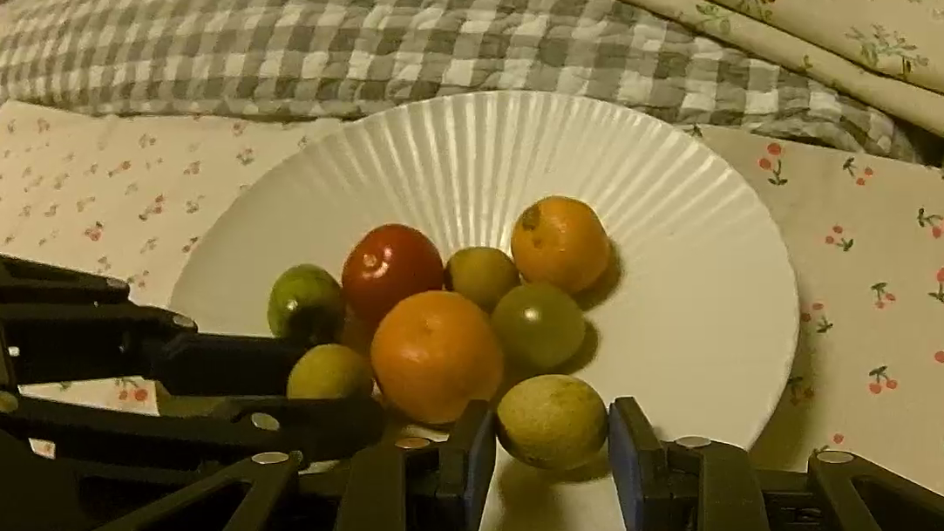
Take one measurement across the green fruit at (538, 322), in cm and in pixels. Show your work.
True span ≈ 2.8 cm
Edges: (516, 287), (563, 362)
Span in pixels = sqrt((563 - 516)^2 + (362 - 287)^2) = 89 px
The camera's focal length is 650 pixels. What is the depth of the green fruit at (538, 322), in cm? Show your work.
Depth = focal length * true span / span in pixels = 650 * 2.8 / 89 = 20.4 cm
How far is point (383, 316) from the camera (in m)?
0.211
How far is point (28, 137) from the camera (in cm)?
40.2
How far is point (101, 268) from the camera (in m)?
0.282
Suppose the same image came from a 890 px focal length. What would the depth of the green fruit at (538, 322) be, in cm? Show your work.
Depth = focal length * true span / span in pixels = 890 * 2.8 / 89 = 28.0 cm
